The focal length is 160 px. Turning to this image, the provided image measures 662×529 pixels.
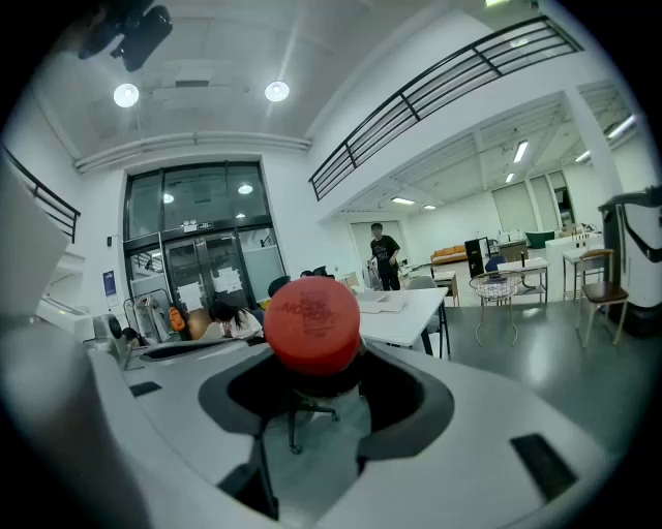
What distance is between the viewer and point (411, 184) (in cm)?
335.6

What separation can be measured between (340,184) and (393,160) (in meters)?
1.255

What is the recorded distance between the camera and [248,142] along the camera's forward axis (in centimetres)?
300.9

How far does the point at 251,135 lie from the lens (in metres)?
2.858

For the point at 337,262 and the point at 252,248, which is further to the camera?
the point at 337,262

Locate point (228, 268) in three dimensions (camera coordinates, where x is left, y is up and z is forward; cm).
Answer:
(211.3, -0.7, 298.6)

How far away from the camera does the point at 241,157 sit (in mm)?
3188

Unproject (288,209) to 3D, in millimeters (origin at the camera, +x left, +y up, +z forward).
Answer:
(979, 1438, 3637)

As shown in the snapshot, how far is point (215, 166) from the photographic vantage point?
2.970 meters

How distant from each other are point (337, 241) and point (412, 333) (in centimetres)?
389.9

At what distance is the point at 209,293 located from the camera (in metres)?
2.707

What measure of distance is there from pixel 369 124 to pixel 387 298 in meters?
3.229

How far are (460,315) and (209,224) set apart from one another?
15.479 feet

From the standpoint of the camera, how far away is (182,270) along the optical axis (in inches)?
96.67

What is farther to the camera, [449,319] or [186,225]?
[186,225]

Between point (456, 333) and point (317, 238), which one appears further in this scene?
point (317, 238)

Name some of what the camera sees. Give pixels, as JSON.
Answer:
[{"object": "small bottle", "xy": [311, 323]}]

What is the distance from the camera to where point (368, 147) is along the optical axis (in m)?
2.474
